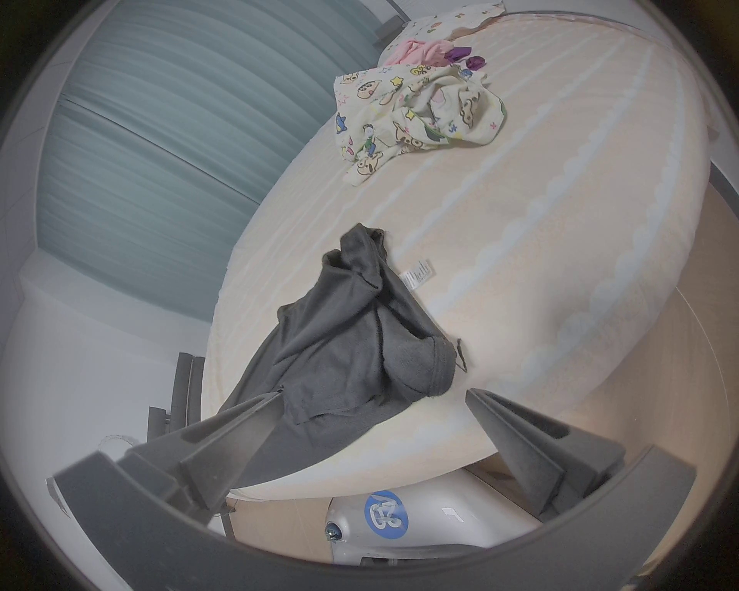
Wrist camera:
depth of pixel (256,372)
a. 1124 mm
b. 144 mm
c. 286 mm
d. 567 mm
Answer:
c
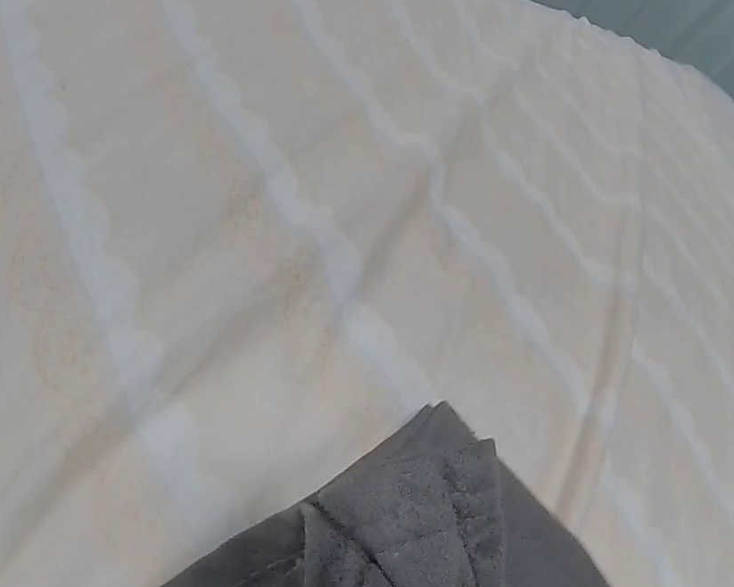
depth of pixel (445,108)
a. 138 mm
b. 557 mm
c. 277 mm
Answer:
c
